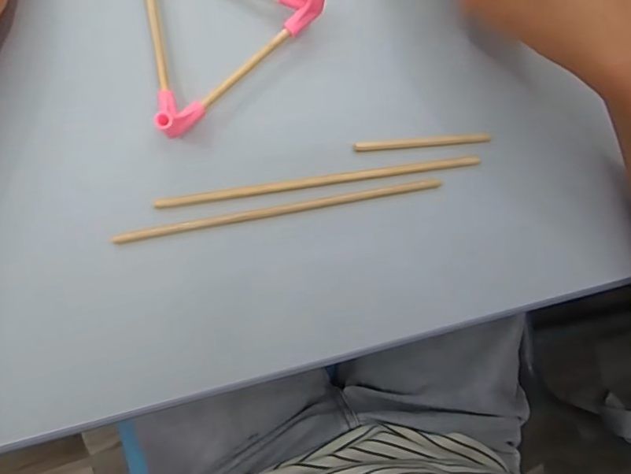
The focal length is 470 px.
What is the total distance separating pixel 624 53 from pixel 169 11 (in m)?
0.23

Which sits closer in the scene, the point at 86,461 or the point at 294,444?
the point at 294,444

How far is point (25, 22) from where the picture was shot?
9.86 inches

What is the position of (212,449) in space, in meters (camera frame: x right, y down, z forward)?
(-0.091, 0.187, 0.417)

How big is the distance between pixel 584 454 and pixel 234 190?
1015mm

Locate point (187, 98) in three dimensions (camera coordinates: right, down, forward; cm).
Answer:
(-7.1, -7.7, 26.4)

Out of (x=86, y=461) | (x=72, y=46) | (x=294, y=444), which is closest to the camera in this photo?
(x=72, y=46)

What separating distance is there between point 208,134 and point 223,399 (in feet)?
0.83

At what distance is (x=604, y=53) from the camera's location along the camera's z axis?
0.22 meters

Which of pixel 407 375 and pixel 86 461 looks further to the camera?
pixel 86 461

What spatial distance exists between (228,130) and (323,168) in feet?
0.19

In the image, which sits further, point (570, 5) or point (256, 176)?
point (256, 176)

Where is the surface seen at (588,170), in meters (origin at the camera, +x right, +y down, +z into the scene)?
(0.180, -0.044, 0.312)

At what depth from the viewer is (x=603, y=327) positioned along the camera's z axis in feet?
3.33

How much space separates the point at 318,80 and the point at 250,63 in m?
0.04

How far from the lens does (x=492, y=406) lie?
1.466 ft

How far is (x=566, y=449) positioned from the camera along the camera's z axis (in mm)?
981

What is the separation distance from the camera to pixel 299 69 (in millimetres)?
271

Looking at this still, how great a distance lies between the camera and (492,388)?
1.473 feet

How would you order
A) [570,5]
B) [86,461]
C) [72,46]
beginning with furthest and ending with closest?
[86,461], [72,46], [570,5]

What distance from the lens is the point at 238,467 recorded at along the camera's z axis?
16.81 inches

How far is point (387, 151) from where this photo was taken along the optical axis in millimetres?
285

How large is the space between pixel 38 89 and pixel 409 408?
0.39 meters
